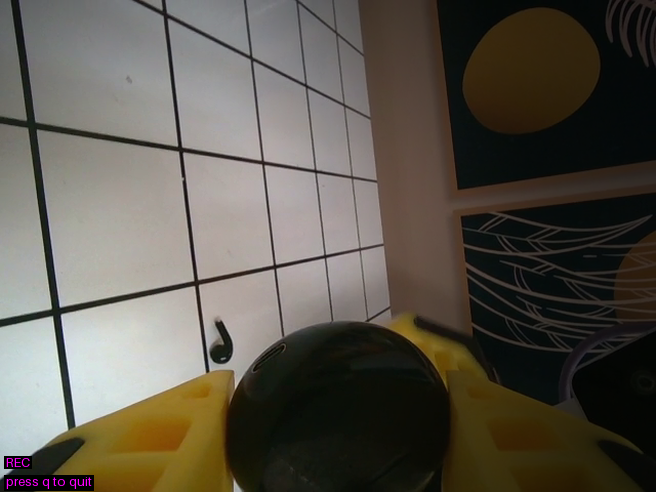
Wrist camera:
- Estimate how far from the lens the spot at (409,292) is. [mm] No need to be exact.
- Roughly 697 millimetres.
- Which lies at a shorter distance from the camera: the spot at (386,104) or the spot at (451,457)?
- Should be the spot at (451,457).
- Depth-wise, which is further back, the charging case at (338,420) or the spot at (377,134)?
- The spot at (377,134) is the more distant one.
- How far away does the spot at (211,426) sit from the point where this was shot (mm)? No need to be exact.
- 71 millimetres, roughly.
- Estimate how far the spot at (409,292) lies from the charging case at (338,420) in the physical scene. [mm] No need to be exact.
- Roughly 636 millimetres in a straight line.
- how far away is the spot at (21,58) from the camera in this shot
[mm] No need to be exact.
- The depth is 212 millimetres.
